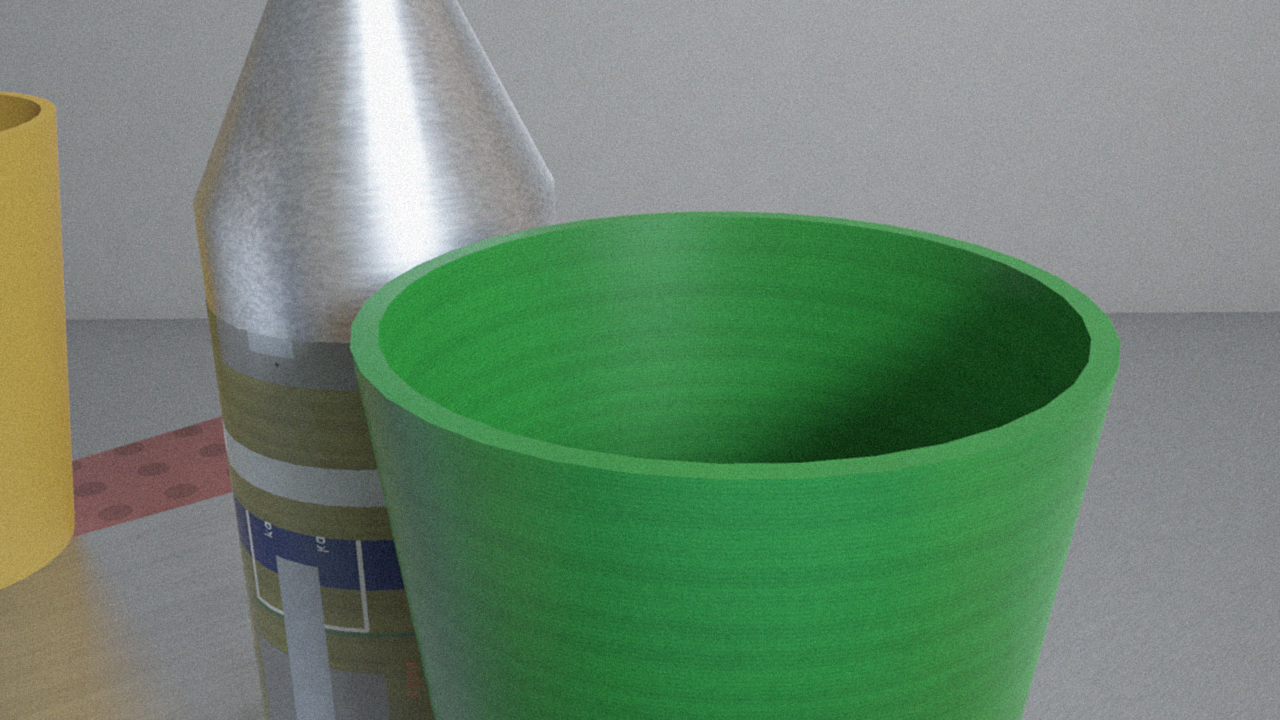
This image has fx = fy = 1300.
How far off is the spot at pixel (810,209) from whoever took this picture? around 245.5 cm
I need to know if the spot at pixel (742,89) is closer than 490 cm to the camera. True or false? true
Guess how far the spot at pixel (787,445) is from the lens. around 19.5 cm
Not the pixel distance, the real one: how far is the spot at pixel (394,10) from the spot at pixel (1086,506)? around 176.0 cm
